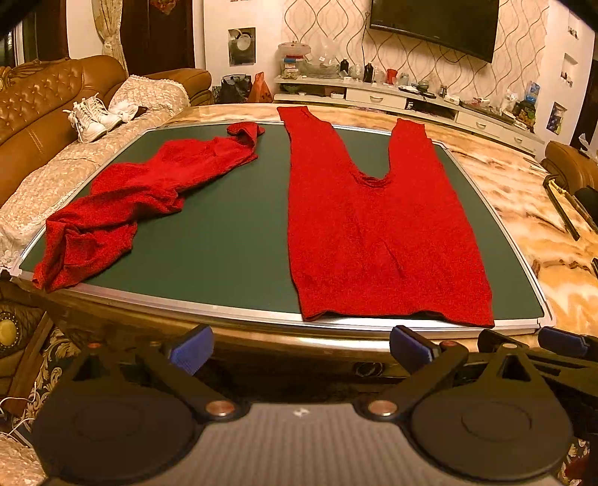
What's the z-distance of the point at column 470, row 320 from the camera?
27.4 cm
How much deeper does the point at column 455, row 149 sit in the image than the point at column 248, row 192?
26.1 cm
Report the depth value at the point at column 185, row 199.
43.1 cm
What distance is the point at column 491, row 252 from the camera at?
36.8 cm
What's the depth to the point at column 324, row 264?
33.4 cm
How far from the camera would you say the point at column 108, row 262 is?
31.3 cm
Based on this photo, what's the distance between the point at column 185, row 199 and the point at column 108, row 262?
17.2 cm
